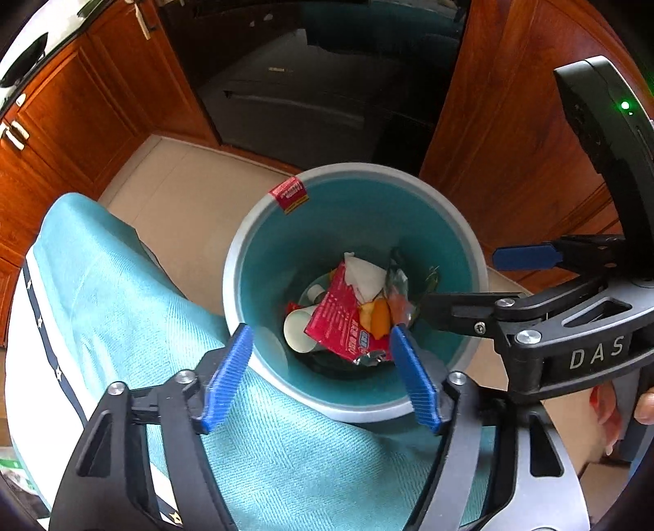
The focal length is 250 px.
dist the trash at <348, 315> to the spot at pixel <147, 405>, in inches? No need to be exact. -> 11
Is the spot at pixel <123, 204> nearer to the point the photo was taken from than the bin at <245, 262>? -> No.
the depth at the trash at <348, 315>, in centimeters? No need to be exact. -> 32
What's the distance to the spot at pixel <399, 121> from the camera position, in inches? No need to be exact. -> 14
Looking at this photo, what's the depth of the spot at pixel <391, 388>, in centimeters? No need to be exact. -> 20
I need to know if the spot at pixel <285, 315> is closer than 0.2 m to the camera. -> No.
